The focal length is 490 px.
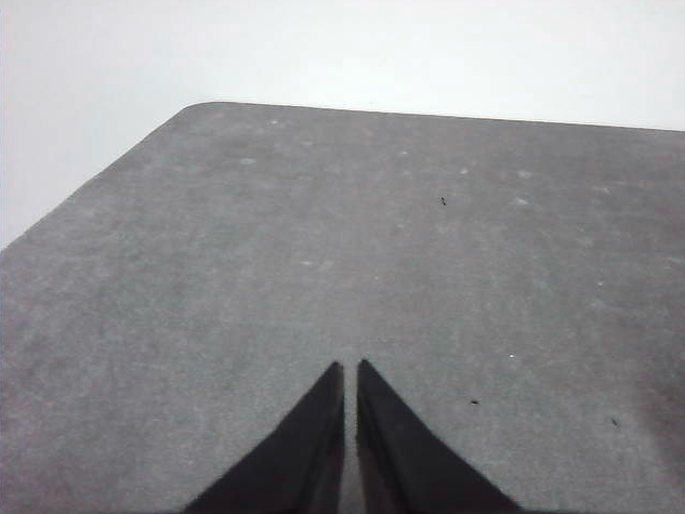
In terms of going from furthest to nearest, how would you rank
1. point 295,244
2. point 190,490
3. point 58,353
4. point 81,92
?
point 81,92 → point 295,244 → point 58,353 → point 190,490

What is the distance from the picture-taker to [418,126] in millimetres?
668

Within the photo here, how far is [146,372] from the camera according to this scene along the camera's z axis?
0.279 meters

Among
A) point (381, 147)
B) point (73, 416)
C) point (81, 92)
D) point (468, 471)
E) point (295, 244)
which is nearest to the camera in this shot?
point (468, 471)

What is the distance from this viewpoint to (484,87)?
2.216 feet

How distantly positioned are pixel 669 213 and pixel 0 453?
544 millimetres

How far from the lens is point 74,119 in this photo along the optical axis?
2.442 feet

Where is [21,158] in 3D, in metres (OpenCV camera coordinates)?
(-0.503, -0.154, 0.781)

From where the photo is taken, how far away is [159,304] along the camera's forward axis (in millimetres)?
330

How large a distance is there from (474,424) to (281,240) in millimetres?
214

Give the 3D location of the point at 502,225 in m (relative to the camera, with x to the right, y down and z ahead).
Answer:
(0.143, -0.028, 0.435)

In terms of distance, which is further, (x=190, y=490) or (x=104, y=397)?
(x=104, y=397)

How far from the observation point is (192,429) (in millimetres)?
248

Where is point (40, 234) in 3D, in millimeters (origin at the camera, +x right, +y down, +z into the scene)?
(-242, -18, 400)

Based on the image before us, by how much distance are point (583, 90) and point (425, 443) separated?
2.336 ft

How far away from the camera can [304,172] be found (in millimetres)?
522

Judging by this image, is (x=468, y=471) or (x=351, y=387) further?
(x=351, y=387)

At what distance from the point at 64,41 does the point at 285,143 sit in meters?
0.364

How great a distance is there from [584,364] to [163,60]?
0.653 m

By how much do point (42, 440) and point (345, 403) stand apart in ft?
0.488

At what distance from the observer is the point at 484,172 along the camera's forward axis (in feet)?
1.764

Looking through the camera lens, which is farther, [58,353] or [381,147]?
[381,147]

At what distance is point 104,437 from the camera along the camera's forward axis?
0.798ft
